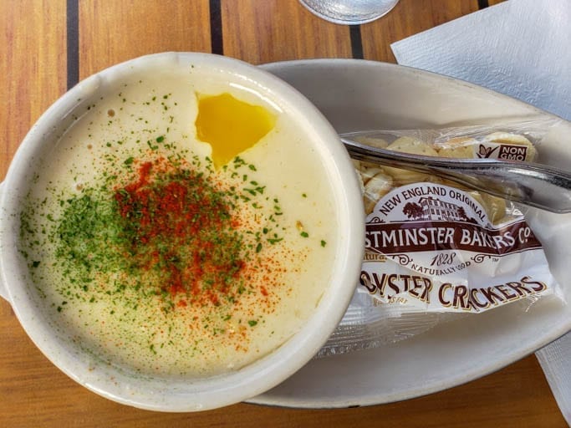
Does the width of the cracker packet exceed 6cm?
yes

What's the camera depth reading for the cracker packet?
The cracker packet sits about 26.4cm away.

